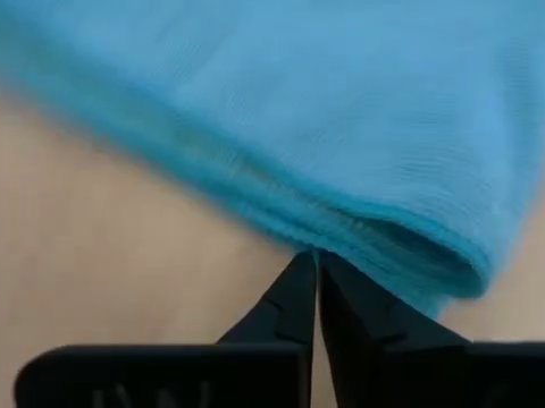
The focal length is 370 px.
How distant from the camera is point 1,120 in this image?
119 mm

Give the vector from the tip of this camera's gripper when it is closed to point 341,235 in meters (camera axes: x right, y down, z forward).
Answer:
(0.010, -0.011, 0.003)

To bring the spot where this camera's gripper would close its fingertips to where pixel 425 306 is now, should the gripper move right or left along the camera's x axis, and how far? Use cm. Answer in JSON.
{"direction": "right", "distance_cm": 3.5}

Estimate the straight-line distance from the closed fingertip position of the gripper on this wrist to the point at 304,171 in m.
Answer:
0.03

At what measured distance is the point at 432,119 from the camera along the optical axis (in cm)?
12.2

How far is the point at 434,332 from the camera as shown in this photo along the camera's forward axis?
6.0 centimetres

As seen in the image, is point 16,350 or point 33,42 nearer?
point 16,350

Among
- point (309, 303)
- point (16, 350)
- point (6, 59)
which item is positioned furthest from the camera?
point (6, 59)

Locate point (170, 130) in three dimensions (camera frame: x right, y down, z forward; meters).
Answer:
(-0.033, -0.024, 0.120)

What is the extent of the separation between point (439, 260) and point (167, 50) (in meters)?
0.11

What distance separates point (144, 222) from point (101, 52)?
6.1 centimetres

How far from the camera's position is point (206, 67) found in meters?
0.12

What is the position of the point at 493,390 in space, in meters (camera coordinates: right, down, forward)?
(0.022, 0.018, 0.035)

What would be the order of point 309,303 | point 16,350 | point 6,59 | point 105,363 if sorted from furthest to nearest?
1. point 6,59
2. point 16,350
3. point 309,303
4. point 105,363

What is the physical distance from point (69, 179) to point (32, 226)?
0.058 feet

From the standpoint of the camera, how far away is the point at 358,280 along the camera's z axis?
8.3 centimetres

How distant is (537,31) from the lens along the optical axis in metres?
0.13

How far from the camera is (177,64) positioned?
12.5 centimetres

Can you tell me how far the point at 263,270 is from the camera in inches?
4.39

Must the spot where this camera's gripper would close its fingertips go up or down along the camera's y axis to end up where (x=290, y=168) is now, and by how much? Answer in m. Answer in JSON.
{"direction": "up", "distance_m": 0.031}

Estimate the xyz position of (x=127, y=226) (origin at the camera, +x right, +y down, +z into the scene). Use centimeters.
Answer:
(-4.4, 0.7, 11.3)

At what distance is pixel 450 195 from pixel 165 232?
0.09 meters

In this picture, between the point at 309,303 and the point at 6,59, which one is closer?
the point at 309,303

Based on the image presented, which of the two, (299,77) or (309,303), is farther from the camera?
(299,77)

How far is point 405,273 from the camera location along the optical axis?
0.11 m

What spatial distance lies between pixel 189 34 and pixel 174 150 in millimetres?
43

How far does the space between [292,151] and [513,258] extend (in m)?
0.08
